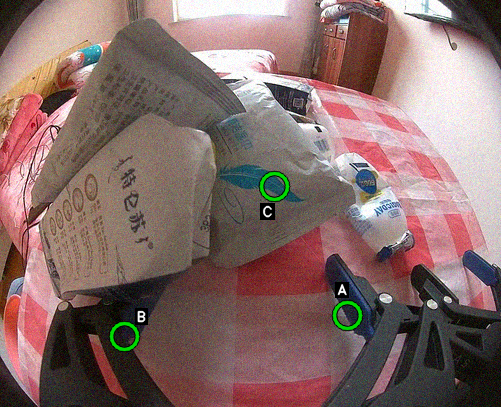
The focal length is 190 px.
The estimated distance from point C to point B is 0.099 metres.
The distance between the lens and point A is 0.075 metres.
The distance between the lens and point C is 0.102 metres.
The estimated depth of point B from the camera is 0.047 metres.
